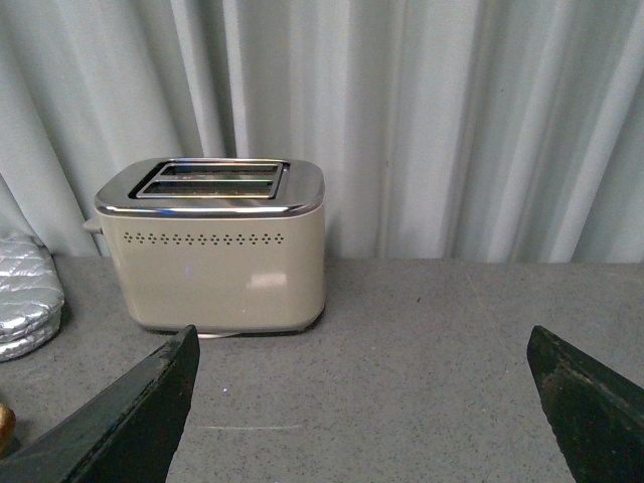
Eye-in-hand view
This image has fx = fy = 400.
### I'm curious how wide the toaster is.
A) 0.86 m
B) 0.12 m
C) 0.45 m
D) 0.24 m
D

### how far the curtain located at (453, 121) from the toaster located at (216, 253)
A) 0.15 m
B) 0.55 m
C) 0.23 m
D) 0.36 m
D

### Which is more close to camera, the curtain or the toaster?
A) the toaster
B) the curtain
A

